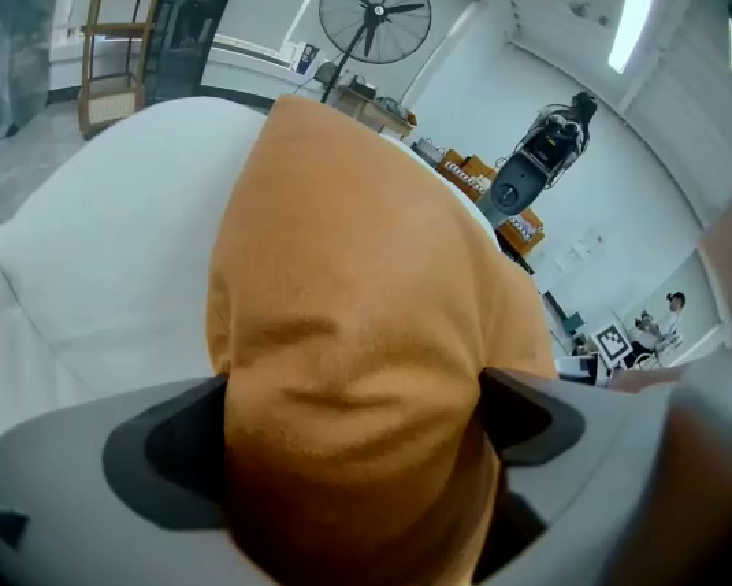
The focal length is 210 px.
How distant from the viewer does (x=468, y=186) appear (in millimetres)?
2436

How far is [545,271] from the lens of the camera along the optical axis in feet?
7.693

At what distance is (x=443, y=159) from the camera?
8.036 ft

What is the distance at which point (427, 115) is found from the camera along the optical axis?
2.363m

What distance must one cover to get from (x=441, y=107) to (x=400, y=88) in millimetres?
767

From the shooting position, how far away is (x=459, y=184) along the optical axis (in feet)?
8.170

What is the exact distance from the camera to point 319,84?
1.364 metres

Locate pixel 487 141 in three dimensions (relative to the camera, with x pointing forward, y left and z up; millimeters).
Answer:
(2445, -1905, 2274)

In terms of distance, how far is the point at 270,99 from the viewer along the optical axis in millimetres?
1253

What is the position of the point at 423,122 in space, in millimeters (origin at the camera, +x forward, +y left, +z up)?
(2458, -893, 2525)

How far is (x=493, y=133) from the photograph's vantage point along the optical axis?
2345mm

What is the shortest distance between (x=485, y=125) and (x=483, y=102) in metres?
0.401
